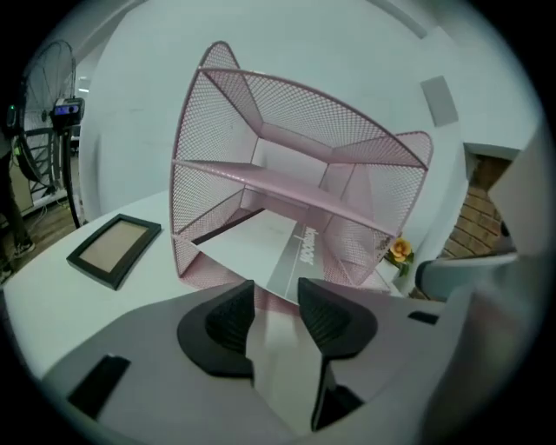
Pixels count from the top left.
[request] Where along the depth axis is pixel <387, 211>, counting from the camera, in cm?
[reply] About 12.4 cm from the camera.
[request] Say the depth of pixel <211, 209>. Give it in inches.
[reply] Estimated at 7.8 in.
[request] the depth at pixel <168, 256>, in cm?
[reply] 17.4 cm, roughly.
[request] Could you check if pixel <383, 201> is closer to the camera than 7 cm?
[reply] No
